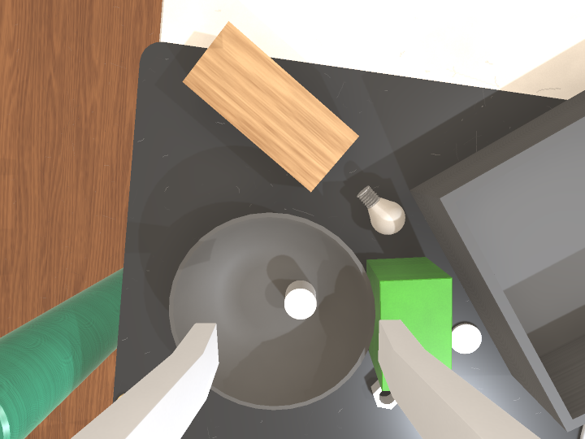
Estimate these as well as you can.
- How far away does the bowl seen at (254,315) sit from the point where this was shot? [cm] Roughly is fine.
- 29 cm
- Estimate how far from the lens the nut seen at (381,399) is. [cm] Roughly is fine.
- 30 cm
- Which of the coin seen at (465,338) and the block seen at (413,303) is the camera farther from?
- the coin
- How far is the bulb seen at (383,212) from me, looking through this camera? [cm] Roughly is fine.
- 26 cm
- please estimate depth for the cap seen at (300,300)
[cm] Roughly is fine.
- 27 cm
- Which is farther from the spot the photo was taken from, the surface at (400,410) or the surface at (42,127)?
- the surface at (42,127)
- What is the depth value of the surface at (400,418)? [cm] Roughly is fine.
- 31 cm
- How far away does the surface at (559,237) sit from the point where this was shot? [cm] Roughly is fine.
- 28 cm
